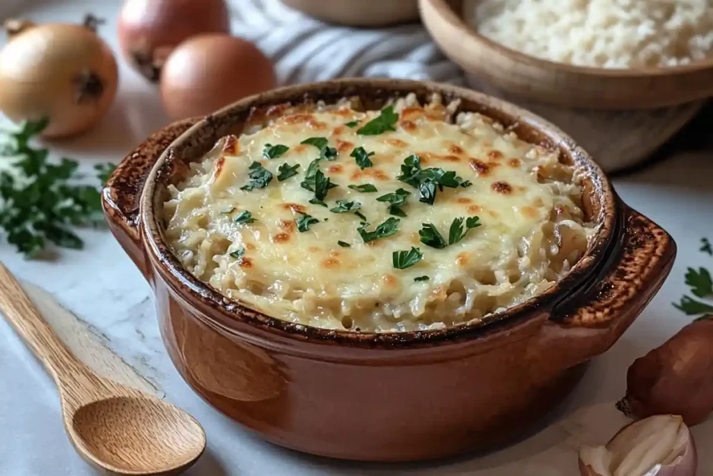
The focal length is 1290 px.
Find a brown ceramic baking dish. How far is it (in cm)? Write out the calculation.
Pixel: (385, 366)
Edge pixels: (154, 289), (620, 332)
Span in the image = sqrt((620 - 154)^2 + (332 - 289)^2) = 468 px
Actual span: about 15.2 cm
Depth = focal length * actual span / span in the image = 1290 * 15.2 / 468 = 41.9 cm
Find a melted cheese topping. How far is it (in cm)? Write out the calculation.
Pixel: (367, 271)
Edge pixels: (168, 225), (592, 228)
Span in the image = sqrt((592 - 168)^2 + (228 - 225)^2) = 424 px
Actual span: about 14.7 cm
Depth = focal length * actual span / span in the image = 1290 * 14.7 / 424 = 44.7 cm
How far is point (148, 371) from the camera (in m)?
0.483
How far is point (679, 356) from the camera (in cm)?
43.7
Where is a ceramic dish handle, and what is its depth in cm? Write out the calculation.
Pixel: (611, 295)
Edge pixels: (555, 360), (663, 231)
Span in the image = sqrt((663 - 555)^2 + (360 - 231)^2) = 168 px
Actual span: about 5.5 cm
Depth = focal length * actual span / span in the image = 1290 * 5.5 / 168 = 42.2 cm
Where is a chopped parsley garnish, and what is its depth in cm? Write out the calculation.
Pixel: (428, 179)
Edge pixels: (401, 171), (470, 185)
Span in the image = sqrt((470 - 401)^2 + (185 - 171)^2) = 70 px
Actual span: about 2.6 cm
Depth = focal length * actual span / span in the image = 1290 * 2.6 / 70 = 47.9 cm
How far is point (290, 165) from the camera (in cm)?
48.0
